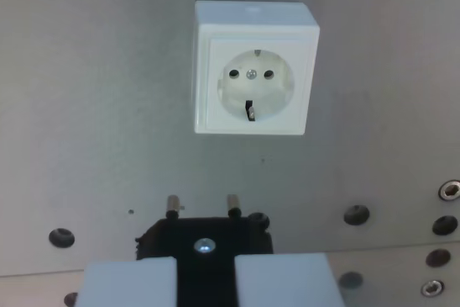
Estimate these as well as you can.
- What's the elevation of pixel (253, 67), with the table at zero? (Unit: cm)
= 4.2
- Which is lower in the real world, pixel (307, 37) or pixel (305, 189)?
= pixel (305, 189)
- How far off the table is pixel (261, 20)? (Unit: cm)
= 4.8
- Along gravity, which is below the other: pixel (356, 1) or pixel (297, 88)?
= pixel (356, 1)
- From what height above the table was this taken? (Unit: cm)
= 28.9
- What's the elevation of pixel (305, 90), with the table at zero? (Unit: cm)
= 5.4
